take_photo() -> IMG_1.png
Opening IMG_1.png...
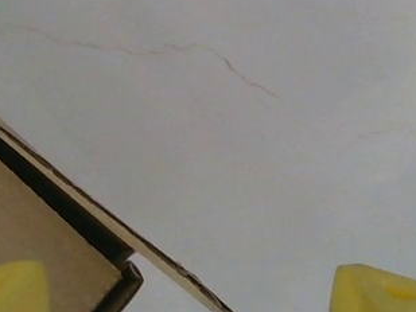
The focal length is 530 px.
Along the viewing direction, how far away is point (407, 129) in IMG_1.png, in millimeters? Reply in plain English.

By my estimate, point (407, 129) in IMG_1.png is 424 mm from the camera.

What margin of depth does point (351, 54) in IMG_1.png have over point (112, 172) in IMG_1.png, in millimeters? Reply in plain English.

The depth gap between point (112, 172) in IMG_1.png and the farther point (351, 54) in IMG_1.png is 87 mm.

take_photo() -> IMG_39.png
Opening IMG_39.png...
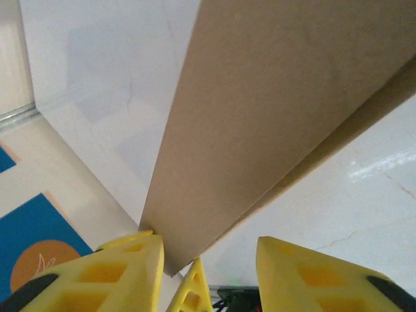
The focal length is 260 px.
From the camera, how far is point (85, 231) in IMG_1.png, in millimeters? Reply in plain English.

The distance between the lens and point (85, 231) in IMG_1.png is 172 mm.

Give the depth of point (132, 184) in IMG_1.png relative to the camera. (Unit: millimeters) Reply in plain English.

Relative to the camera, point (132, 184) in IMG_1.png sits at a depth of 341 mm.

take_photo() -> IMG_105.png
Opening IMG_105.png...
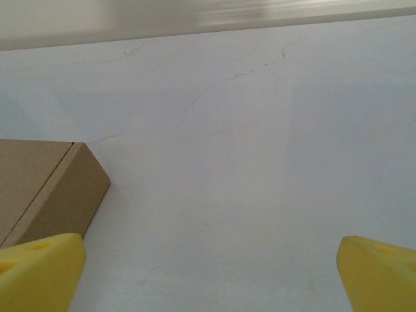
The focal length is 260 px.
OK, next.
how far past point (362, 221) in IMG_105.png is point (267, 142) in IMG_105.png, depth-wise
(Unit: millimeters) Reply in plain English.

Point (267, 142) in IMG_105.png is farther from the camera than point (362, 221) in IMG_105.png by 58 mm.

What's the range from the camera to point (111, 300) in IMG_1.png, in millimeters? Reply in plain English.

In camera coordinates, point (111, 300) in IMG_1.png has a depth of 170 mm.

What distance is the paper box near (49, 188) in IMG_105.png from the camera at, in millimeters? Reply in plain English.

The depth of the paper box near (49, 188) in IMG_105.png is 164 mm.

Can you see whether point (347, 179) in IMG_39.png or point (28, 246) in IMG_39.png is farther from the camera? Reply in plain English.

When point (347, 179) in IMG_39.png and point (28, 246) in IMG_39.png are compared by camera distance, the farther is point (28, 246) in IMG_39.png.

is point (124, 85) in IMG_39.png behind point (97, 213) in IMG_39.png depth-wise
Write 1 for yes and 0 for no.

0

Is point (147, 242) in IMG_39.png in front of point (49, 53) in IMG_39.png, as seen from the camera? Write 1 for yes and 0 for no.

1

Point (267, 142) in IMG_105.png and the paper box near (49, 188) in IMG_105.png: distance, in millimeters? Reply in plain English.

The direct distance between point (267, 142) in IMG_105.png and the paper box near (49, 188) in IMG_105.png works out to 170 mm.

